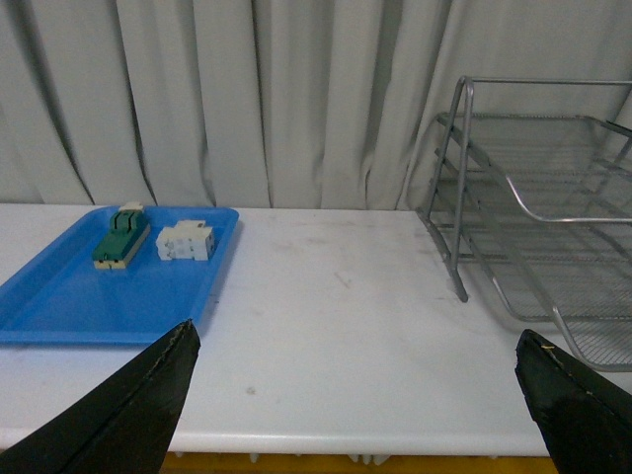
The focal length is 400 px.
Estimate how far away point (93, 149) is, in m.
0.67
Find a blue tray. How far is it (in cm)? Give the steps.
Location: (59, 297)
Endpoints: (13, 276), (217, 276)
Size in the image = 217 - 13 = 204 px
Physical size ≈ 26.4 cm
Depth = focal length × physical size / size in the image = 400 × 26.4 / 204 = 51.8 cm
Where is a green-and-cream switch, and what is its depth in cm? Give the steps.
Location: (119, 241)
Endpoints: (107, 230), (138, 248)
Size in the image = √((138 - 107)² + (248 - 230)²) = 36 px
Physical size ≈ 5.8 cm
Depth = focal length × physical size / size in the image = 400 × 5.8 / 36 = 64.4 cm
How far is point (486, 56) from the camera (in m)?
0.60
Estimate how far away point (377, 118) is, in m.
0.65
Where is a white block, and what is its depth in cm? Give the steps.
Location: (187, 243)
Endpoints: (156, 239), (214, 240)
Size in the image = √((214 - 156)² + (240 - 239)²) = 58 px
Physical size ≈ 8.6 cm
Depth = focal length × physical size / size in the image = 400 × 8.6 / 58 = 59.3 cm
